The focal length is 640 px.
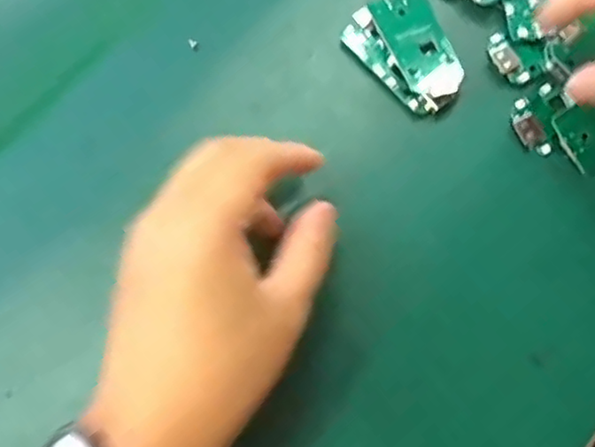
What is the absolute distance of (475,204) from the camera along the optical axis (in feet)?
1.16

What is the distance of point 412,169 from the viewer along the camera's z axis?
364 millimetres

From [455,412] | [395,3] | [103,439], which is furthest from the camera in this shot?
[455,412]

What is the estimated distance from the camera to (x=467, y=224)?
0.36m

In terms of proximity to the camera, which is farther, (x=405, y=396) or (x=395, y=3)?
(x=405, y=396)

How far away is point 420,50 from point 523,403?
197 millimetres

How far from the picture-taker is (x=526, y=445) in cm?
34.1

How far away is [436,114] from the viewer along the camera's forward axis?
1.022ft

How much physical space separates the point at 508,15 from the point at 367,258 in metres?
0.16

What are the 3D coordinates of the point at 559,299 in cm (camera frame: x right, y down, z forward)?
(14.4, 4.2, 34.1)

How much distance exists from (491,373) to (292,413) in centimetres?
11.2

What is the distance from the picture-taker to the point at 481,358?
35.5 cm

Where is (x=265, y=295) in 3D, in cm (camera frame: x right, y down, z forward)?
(-1.1, 2.6, 23.5)

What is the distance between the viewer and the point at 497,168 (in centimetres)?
34.6

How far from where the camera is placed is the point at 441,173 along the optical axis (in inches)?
14.12

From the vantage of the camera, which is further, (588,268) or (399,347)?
(399,347)

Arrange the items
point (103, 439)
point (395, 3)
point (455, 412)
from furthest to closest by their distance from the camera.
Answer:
point (455, 412)
point (395, 3)
point (103, 439)

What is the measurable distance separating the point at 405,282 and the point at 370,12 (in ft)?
0.50

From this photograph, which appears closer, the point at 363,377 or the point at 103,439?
the point at 103,439

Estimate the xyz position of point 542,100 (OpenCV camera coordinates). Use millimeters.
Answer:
(122, -61, 305)

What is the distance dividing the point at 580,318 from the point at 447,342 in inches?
2.89

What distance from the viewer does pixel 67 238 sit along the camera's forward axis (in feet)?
2.27

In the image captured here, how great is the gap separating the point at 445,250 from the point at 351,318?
67 mm
